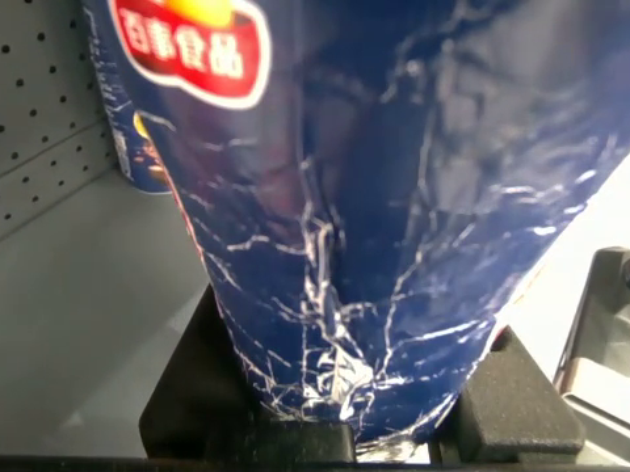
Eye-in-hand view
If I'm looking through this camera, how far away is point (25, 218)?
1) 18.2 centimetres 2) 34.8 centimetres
2
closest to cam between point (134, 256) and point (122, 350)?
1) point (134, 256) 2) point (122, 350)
2
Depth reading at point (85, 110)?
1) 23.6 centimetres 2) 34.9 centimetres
2
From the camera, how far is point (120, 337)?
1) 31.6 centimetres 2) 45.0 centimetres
1
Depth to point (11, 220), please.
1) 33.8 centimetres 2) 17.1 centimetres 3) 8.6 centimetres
1
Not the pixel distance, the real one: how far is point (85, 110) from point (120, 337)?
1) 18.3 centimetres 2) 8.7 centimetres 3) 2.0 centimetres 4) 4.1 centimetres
1
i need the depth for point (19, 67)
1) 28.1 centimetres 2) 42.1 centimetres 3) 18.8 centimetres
1
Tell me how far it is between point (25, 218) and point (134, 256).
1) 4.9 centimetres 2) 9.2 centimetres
2
